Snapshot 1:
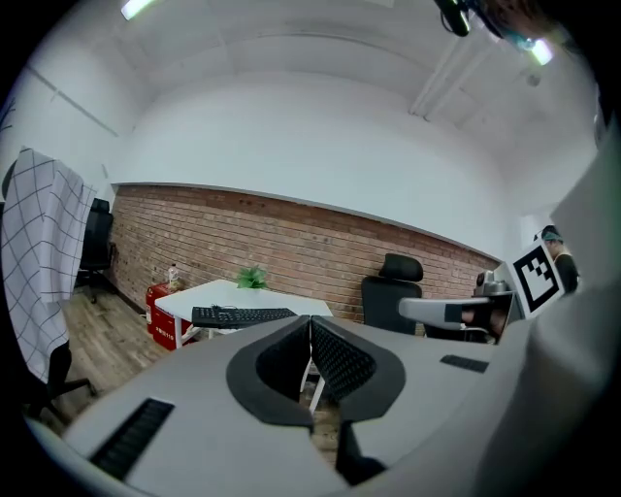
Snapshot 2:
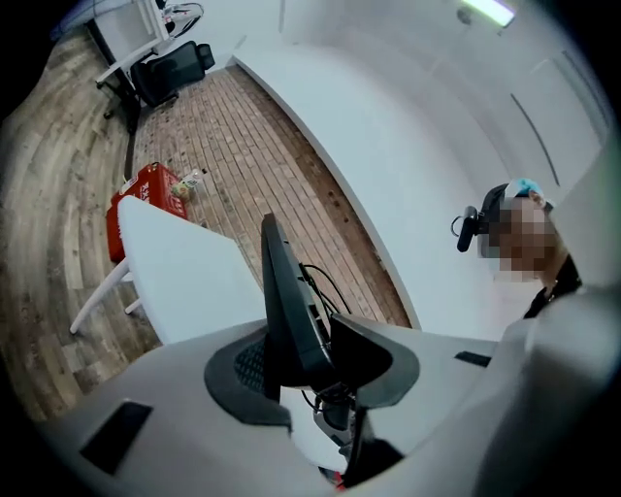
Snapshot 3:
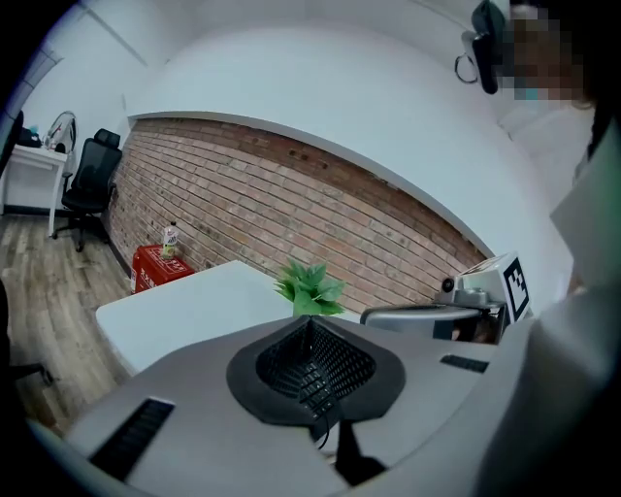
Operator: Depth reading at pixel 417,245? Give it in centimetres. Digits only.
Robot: 69.8
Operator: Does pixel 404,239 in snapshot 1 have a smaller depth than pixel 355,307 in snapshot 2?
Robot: No
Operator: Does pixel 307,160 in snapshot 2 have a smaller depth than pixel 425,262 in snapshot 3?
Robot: No
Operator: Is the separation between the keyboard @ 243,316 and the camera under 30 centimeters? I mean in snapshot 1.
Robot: No
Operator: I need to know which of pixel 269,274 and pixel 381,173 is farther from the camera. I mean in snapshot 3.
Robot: pixel 269,274
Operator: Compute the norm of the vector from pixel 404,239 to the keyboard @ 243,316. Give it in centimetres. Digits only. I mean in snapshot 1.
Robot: 126.3
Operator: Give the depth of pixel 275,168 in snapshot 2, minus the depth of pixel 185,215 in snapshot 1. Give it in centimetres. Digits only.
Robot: -19.3
